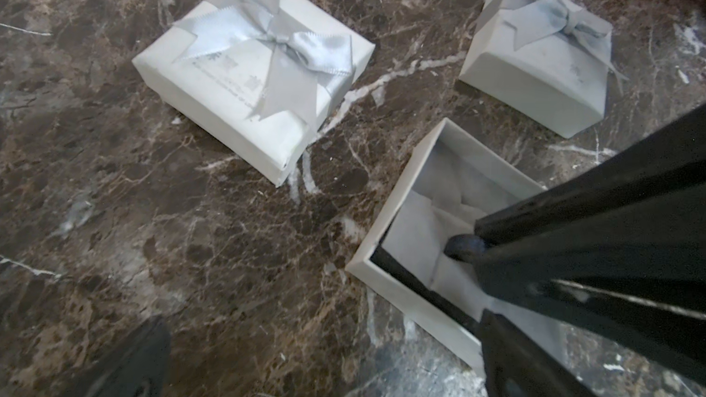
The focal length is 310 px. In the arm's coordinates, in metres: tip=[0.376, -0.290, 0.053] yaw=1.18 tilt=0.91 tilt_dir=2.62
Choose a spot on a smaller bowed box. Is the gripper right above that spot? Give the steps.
Smaller bowed box: pixel (543, 56)
Going straight down, the gripper lands at: (307, 324)
Offset right in the image ≈ 0.128 m
Offset up in the image ≈ 0.127 m
Image right, in the arm's axes = (cos(yaw), sin(yaw)) = (cos(1.18), sin(1.18)) = (0.381, 0.925)
Image up, in the arm's axes = (-sin(yaw), cos(yaw)) = (-0.925, 0.381)
Move = offset right × image right + offset up × image up = 0.128 × (0.381, 0.925) + 0.127 × (-0.925, 0.381) = (-0.069, 0.167) m
New position = tip + move = (0.376, -0.290) + (-0.069, 0.167) = (0.307, -0.123) m
Length of the move = √((-0.069)² + 0.167²) = 0.181 m
Lined up (within 0.02 m)? 0.181 ≥ 0.02, so no
